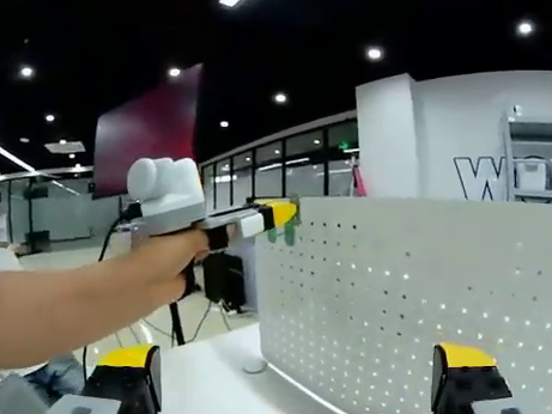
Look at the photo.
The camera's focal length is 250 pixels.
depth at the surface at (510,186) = 47.9 inches
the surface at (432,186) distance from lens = 90.4 inches
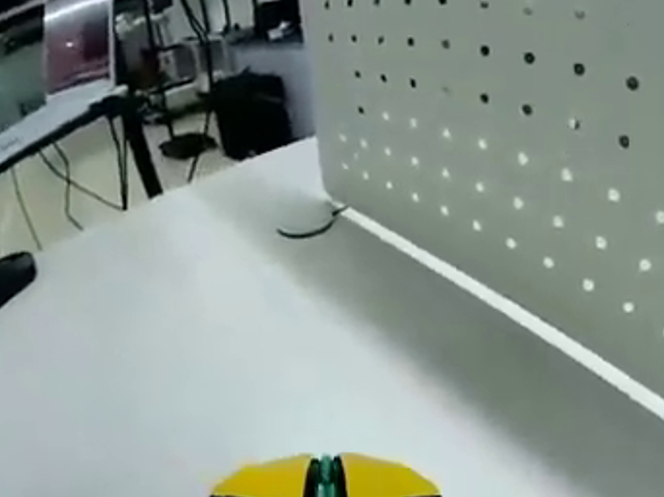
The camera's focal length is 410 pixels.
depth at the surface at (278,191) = 16.2 inches
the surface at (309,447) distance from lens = 7.1 inches
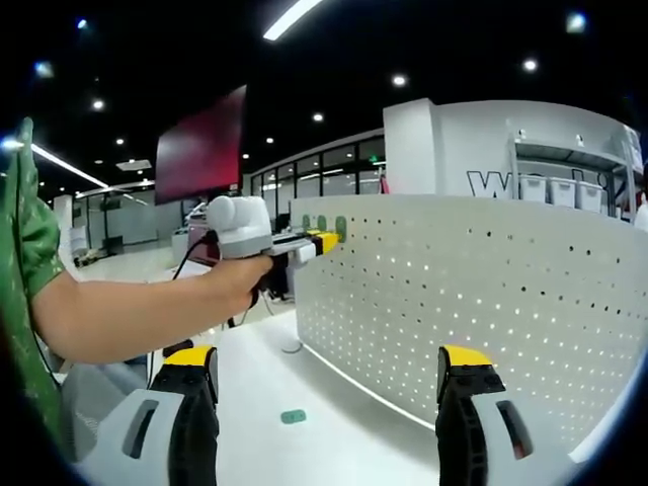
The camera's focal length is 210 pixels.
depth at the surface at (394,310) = 11.6 inches
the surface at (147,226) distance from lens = 167.5 inches
